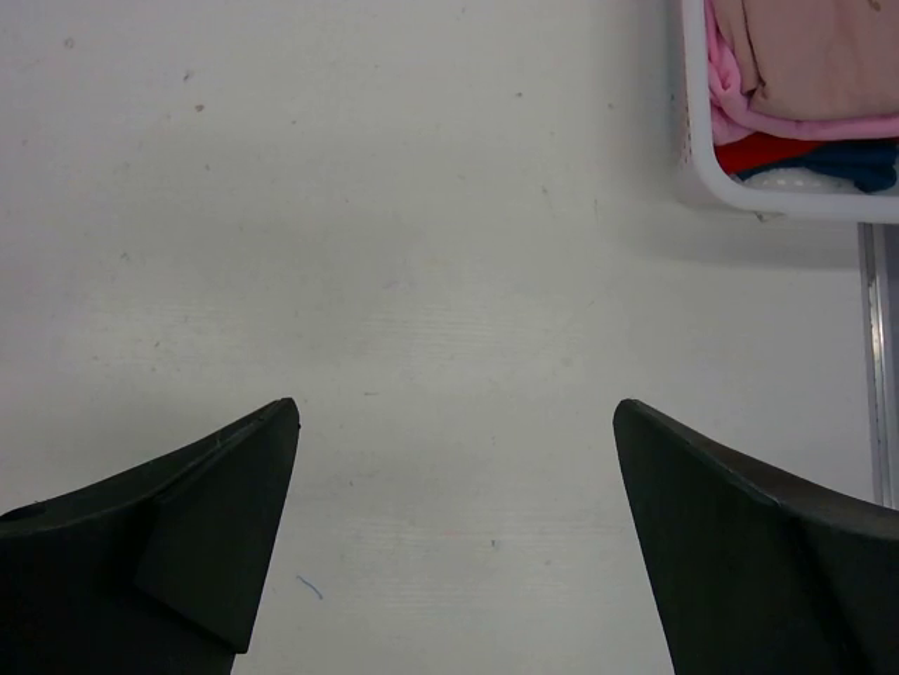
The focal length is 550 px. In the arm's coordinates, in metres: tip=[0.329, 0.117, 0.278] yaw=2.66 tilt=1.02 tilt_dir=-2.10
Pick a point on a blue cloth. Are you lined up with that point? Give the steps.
Blue cloth: pixel (865, 162)
Where the gripper would land if it went straight down: (435, 421)
Error right in the image ≈ 0.329 m
Error up in the image ≈ 0.195 m
Image right, in the arm's axes = (cos(yaw), sin(yaw)) = (cos(2.66), sin(2.66)) = (-0.886, 0.463)
Image up, in the arm's axes = (-sin(yaw), cos(yaw)) = (-0.463, -0.886)
Move = error right × image right + error up × image up = 0.329 × (-0.886, 0.463) + 0.195 × (-0.463, -0.886) = (-0.382, -0.020) m
New position = tip + move = (0.329, 0.117) + (-0.382, -0.020) = (-0.053, 0.097) m
Distance to move = √((-0.382)² + (-0.020)²) = 0.383 m
Lined up (within 0.02 m)? 0.383 ≥ 0.02, so no
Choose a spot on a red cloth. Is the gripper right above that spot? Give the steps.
Red cloth: pixel (756, 151)
Where the gripper would land if it went straight down: (435, 421)
Error right in the image ≈ 0.238 m
Error up in the image ≈ 0.197 m
Image right, in the arm's axes = (cos(yaw), sin(yaw)) = (cos(2.66), sin(2.66)) = (-0.886, 0.463)
Image up, in the arm's axes = (-sin(yaw), cos(yaw)) = (-0.463, -0.886)
Move = error right × image right + error up × image up = 0.238 × (-0.886, 0.463) + 0.197 × (-0.463, -0.886) = (-0.302, -0.064) m
New position = tip + move = (0.329, 0.117) + (-0.302, -0.064) = (0.027, 0.053) m
Distance to move = √((-0.302)² + (-0.064)²) = 0.309 m
Lined up (within 0.02 m)? 0.309 ≥ 0.02, so no
